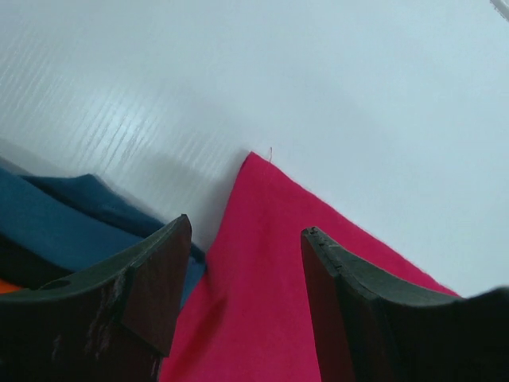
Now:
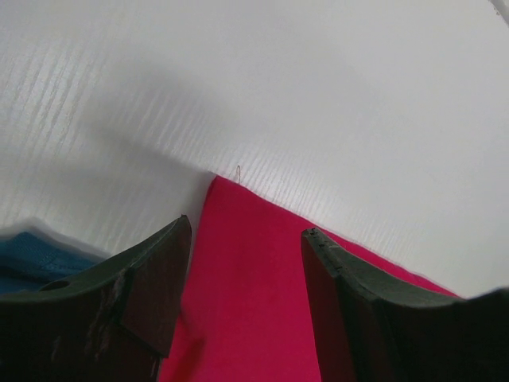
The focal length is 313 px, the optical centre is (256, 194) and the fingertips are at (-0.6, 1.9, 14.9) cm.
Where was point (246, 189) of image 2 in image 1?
[275, 167]
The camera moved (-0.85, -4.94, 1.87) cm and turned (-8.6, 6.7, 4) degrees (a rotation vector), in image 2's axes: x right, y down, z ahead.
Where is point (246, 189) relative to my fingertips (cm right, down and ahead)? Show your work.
Same point in image 1: (275, 167)
Lens distortion: small
Corrected for the turn = (275, 167) rotated by (8.6, -6.7, -4) degrees = (235, 119)
Disparity in y = 119 - 189 = -70 px
Pixels from centre = 119 - 194 = -75 px
Depth = (focal length * move down - pixels from centre * move ahead) / disparity = (313 * (-4.94) - (-75) * 1.87) / (-70) = (-1546.22 - (-140.25)) / (-70) = -1405.97 / (-70) = 20.1 cm
Right of the camera = (x - centre x) * depth / focal length = (246 - 256) * 20.1 / 313 = -0.6 cm
Down from the camera = (y - centre y) * depth / focal length = (189 - 194) * 20.1 / 313 = -0.3 cm
Offset = (right, down, depth) - fingertips = (-0.6, -0.3, 20.1) - (-0.6, 1.9, 14.9) = (0.0, -2.2, 5.2) cm
Is that point where the fingertips would close? no
